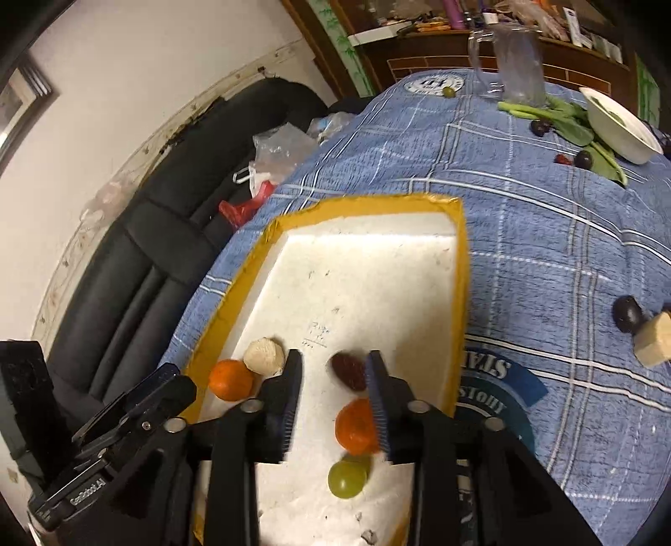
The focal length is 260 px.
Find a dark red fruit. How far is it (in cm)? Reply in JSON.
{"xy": [348, 372], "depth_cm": 17.4}
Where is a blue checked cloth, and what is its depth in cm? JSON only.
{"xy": [545, 235], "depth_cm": 15.2}
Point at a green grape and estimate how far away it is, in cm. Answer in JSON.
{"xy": [347, 479], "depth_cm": 12.0}
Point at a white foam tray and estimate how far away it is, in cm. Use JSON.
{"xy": [378, 269], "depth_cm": 21.1}
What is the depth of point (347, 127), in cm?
37.4
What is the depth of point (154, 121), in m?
0.73
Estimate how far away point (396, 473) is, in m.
0.12
